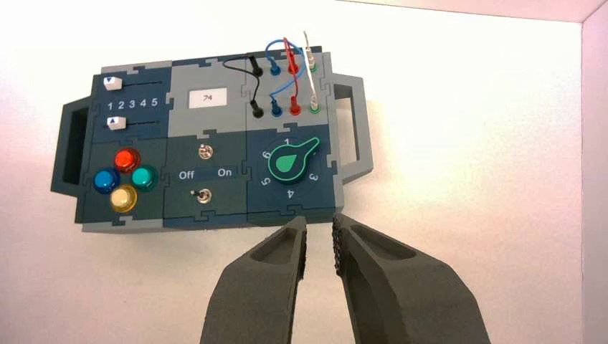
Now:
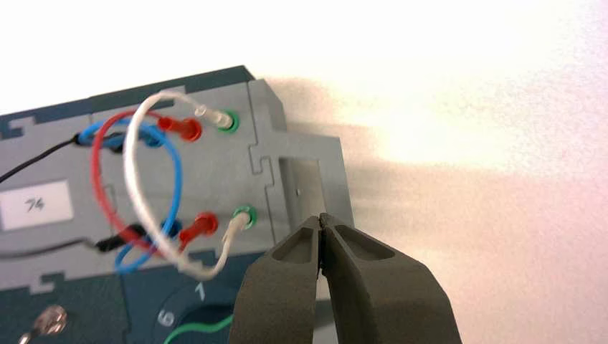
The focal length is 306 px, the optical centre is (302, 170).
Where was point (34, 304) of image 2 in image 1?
[197, 144]
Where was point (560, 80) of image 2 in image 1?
[482, 86]
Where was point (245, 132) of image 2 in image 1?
[319, 72]
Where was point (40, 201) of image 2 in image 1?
[211, 96]
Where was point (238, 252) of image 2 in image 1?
[309, 124]
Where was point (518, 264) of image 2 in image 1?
[463, 182]
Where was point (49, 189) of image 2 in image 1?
[216, 91]
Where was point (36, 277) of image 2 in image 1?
[201, 131]
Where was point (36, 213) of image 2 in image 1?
[207, 101]
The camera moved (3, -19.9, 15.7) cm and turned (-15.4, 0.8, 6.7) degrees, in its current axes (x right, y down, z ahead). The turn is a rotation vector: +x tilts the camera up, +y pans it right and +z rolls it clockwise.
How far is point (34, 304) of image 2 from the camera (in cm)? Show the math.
In image 1: (197, 144)
Lens distortion: small
Corrected for the turn = (197, 144) rotated by (15.4, -0.8, -6.7) degrees = (179, 71)
Parallax in y = 71 - 304 = -233 px
Pixels from centre = 71 - 170 = -99 px
Depth = (focal length * move down - pixels from centre * move ahead) / parallax = (306 * (-19.9) - (-99) * 15.7) / (-233) = (-6089.4 - (-1554.3)) / (-233) = -4535.1 / (-233) = 19.5 cm
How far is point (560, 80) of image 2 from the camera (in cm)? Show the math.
In image 1: (482, 86)
Lens distortion: small
Corrected for the turn = (482, 86) rotated by (15.4, -0.8, -6.7) degrees = (482, -35)
Parallax in y = -35 - 80 = -115 px
Pixels from centre = -35 - 170 = -205 px
Depth = (focal length * move down - pixels from centre * move ahead) / parallax = (306 * (-19.9) - (-205) * 15.7) / (-115) = (-6089.4 - (-3218.5)) / (-115) = -2870.9 / (-115) = 25.0 cm
